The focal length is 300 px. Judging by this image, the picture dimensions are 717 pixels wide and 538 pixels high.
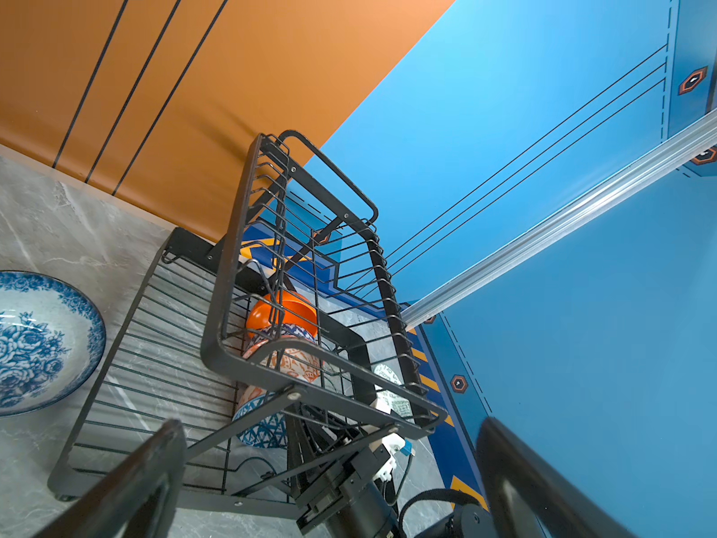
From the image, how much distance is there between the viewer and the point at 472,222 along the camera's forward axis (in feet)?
2.427

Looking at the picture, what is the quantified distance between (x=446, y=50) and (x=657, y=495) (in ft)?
2.555

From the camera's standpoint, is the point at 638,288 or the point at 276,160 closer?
the point at 276,160

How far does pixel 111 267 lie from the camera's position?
1.189 feet

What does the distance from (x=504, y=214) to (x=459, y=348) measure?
1.161 ft

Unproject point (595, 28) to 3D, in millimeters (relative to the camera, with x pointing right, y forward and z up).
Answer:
(350, 476, 336)

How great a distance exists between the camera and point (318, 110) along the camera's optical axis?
442mm

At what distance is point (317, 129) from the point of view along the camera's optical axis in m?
0.462

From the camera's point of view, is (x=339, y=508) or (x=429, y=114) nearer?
(x=339, y=508)

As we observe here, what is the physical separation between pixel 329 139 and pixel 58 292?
38.7 centimetres

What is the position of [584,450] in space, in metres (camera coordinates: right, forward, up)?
(0.448, 0.651, -0.340)

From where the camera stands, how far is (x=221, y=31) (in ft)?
1.117

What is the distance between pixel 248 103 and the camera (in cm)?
40.6

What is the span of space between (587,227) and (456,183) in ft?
1.272

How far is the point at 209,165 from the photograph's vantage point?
45.2 centimetres

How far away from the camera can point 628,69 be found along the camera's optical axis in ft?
1.799

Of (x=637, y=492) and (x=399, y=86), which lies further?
(x=637, y=492)
